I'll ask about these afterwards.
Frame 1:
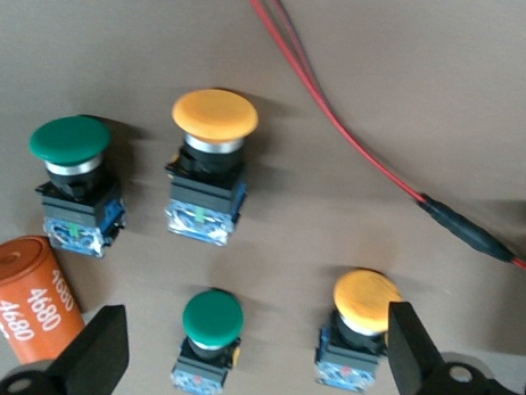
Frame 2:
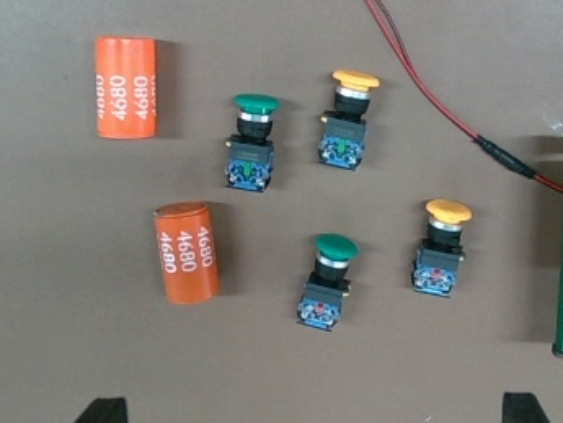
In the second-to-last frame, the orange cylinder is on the left.
